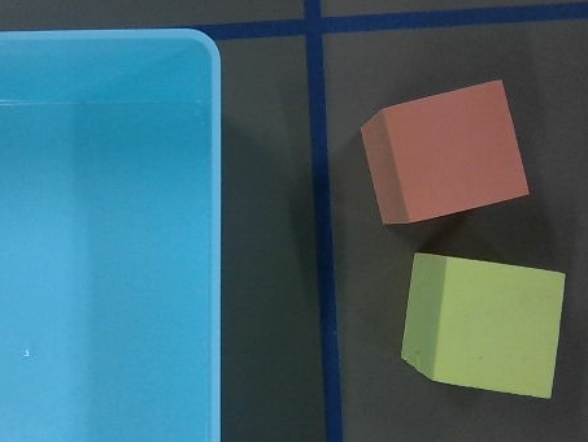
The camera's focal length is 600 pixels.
Q1. will need to grip the orange cube at (443, 152), how wide is it
In meters, please.
A1. The width across the orange cube at (443, 152) works out to 0.076 m.

